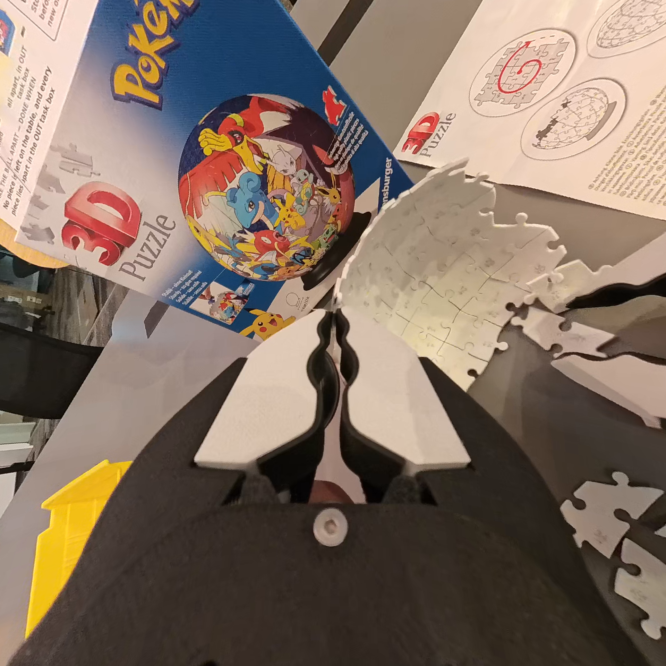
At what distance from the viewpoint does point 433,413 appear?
7.4 centimetres

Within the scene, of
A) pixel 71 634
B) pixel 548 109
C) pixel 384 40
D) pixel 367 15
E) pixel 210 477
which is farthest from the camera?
pixel 367 15

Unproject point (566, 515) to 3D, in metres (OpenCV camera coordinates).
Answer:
(0.122, 0.095, 0.146)

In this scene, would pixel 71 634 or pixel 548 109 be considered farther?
pixel 548 109

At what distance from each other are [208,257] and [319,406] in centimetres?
17.5

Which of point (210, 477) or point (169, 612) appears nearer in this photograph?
point (169, 612)

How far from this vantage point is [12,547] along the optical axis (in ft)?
2.64

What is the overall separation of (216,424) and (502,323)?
0.570ft

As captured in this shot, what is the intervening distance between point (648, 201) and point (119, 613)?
0.26m

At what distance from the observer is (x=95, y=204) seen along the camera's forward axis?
6.56 inches

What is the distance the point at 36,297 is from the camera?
4551 mm

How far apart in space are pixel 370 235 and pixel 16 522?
4.395ft

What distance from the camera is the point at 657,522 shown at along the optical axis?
0.13 m

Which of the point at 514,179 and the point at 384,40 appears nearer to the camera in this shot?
the point at 514,179

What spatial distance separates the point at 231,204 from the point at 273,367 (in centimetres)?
14.8

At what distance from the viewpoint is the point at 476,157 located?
211 millimetres

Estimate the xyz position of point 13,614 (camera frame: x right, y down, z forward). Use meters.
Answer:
(-0.771, 0.677, 0.673)

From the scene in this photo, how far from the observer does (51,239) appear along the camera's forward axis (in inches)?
6.71

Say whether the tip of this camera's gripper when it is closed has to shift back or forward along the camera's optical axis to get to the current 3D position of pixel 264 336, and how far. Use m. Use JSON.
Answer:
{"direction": "forward", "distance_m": 0.125}

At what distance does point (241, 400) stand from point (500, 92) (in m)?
0.28

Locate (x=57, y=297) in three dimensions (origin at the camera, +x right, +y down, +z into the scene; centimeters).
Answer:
(-456.8, -58.9, 462.6)

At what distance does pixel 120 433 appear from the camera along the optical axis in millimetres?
507

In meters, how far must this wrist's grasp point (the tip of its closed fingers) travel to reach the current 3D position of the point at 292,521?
0.10

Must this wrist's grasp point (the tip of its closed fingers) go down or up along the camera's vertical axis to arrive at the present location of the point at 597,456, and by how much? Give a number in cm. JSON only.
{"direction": "down", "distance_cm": 7.4}

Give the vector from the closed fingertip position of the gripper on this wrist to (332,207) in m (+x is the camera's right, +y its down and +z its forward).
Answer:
(0.000, -0.084, 0.067)

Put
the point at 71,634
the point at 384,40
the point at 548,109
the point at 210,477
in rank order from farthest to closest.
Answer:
the point at 384,40 > the point at 548,109 > the point at 210,477 > the point at 71,634

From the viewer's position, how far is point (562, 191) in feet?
0.57
